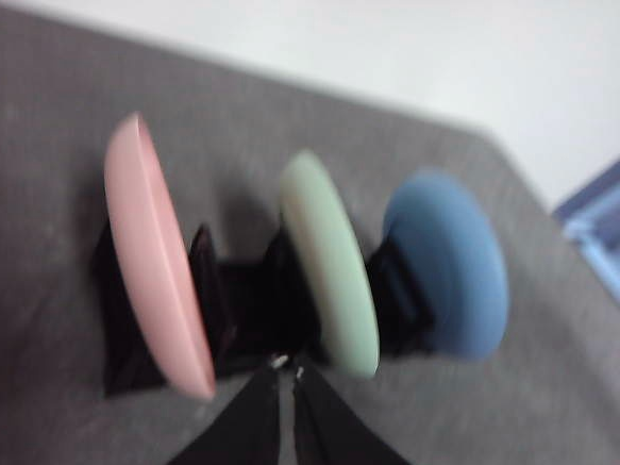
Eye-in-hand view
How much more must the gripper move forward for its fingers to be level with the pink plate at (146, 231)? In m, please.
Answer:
0.125 metres.
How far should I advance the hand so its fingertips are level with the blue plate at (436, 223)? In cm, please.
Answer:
32.0 centimetres.
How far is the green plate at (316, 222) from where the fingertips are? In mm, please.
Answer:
213 millimetres.
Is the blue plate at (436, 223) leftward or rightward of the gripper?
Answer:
Right.
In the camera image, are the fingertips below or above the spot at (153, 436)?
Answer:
Above.
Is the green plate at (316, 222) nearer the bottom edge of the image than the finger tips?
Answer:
No.
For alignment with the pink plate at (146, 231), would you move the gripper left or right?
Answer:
Left.
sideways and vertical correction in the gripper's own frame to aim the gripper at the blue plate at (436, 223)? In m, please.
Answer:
Right by 0.135 metres, then down by 0.057 metres.
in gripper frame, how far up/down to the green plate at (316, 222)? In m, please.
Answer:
Down by 0.023 metres.
